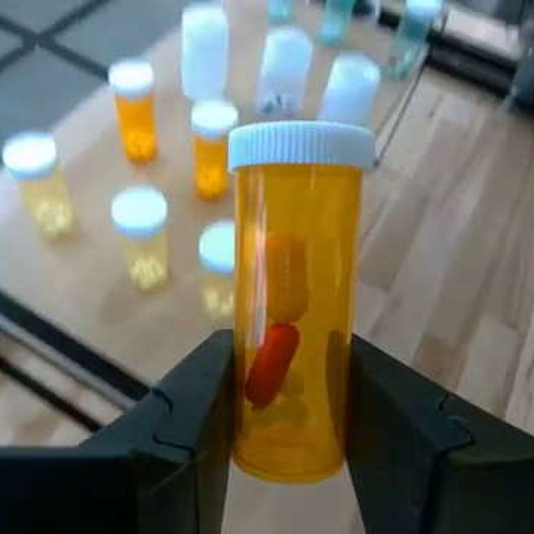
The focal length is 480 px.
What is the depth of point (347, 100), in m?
0.313
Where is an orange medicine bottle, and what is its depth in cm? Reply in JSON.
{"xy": [292, 282], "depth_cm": 8.5}
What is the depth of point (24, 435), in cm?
36.3
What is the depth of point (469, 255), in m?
0.496
